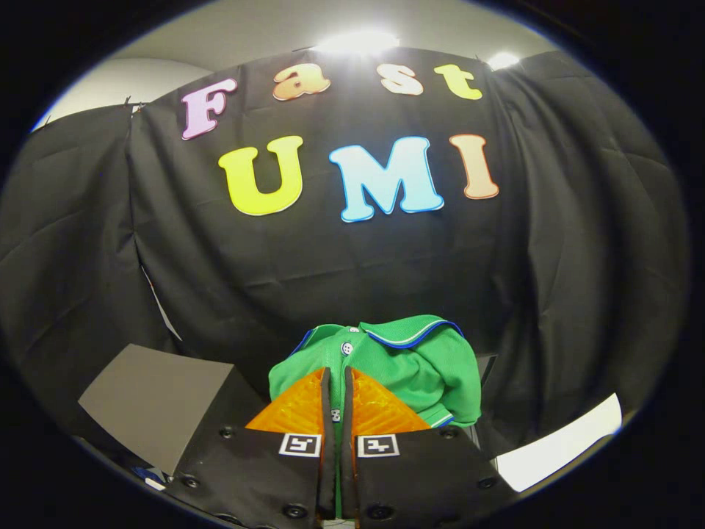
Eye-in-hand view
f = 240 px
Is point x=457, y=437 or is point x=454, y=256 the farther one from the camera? point x=454, y=256
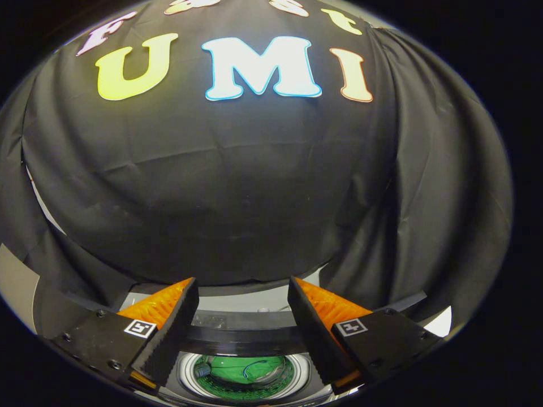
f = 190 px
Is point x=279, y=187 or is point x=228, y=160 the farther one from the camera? point x=279, y=187
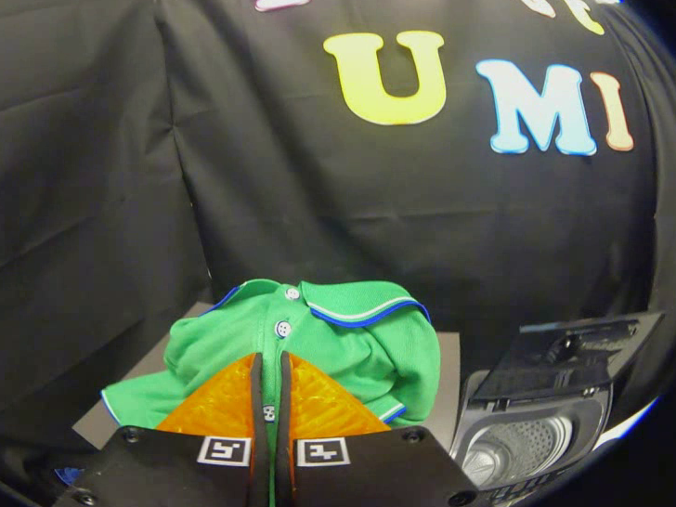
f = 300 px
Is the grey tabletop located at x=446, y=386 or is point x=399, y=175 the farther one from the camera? point x=399, y=175
